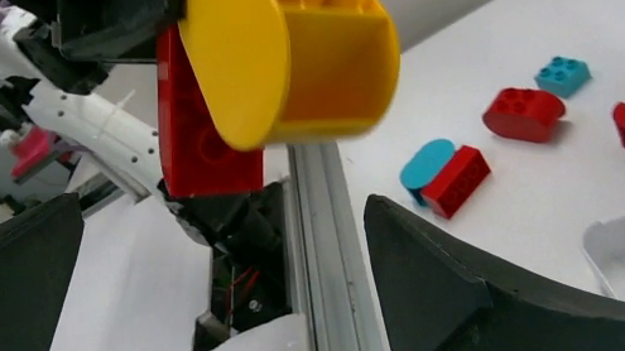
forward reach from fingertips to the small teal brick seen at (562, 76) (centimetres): 26
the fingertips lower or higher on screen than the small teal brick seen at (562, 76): lower
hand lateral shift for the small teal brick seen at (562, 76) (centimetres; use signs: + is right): 30
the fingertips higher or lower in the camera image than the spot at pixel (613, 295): higher
